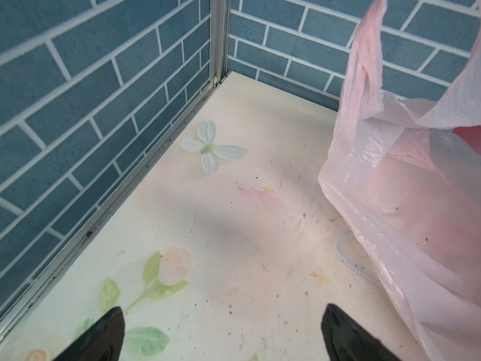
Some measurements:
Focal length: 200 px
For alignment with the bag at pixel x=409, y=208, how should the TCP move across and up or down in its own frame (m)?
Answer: It's 0.312 meters right and 0.076 meters down.
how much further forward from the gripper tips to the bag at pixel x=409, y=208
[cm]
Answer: Close to 22.4 centimeters.
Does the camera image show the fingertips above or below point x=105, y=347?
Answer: In the camera image, the fingertips are above point x=105, y=347.
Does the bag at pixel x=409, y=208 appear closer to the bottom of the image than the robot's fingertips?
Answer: No.
